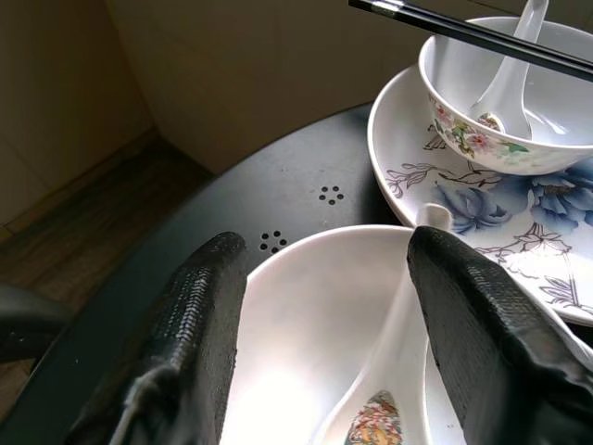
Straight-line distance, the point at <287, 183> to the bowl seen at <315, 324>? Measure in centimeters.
Approx. 11.0 centimeters
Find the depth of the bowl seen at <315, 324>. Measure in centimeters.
Approx. 16.5 centimeters
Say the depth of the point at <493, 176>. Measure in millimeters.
Approx. 238 millimeters
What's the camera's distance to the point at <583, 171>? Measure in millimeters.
Approx. 239 millimeters
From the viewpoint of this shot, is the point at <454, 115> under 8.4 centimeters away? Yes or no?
No
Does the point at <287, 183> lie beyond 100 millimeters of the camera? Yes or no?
Yes
